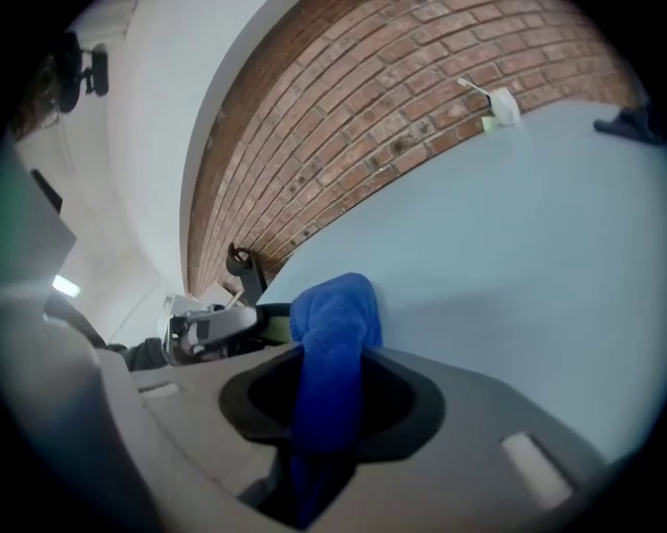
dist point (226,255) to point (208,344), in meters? About 1.22 m.
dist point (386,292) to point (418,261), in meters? About 0.05 m.
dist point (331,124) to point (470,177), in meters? About 0.43 m.
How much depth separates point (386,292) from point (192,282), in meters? Just about 1.84 m.
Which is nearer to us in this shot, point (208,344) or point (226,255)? I'd say point (208,344).
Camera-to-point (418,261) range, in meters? The camera is 0.17 m from point (418,261).
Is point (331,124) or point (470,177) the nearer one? Should be point (470,177).
